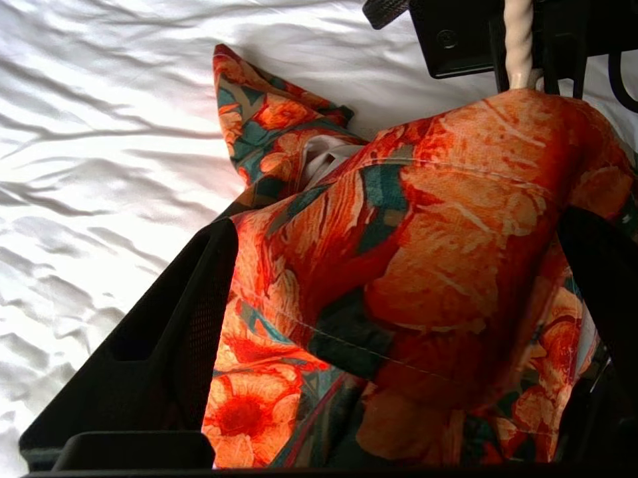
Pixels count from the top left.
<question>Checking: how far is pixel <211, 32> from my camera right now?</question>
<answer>527 mm</answer>
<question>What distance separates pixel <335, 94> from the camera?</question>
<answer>494 mm</answer>
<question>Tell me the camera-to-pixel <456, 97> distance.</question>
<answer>470 mm</answer>
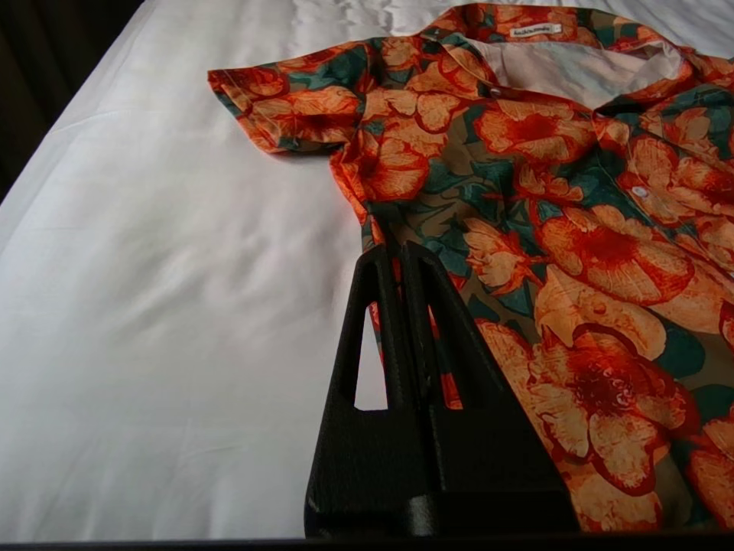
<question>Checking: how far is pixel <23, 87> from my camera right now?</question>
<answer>1192 mm</answer>
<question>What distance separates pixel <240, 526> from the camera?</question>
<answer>235 mm</answer>
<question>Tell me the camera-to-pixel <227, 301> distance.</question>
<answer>318 mm</answer>
